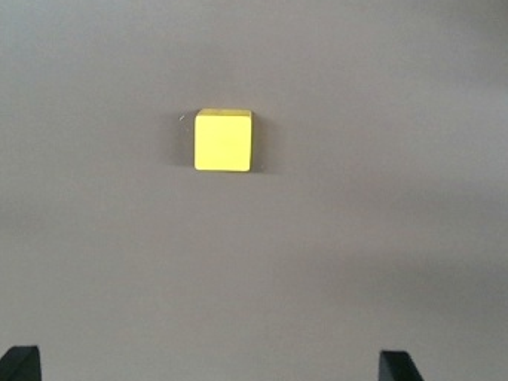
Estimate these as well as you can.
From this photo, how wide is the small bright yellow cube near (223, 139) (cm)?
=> 5.3cm
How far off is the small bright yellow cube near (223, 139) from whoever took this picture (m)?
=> 0.511m
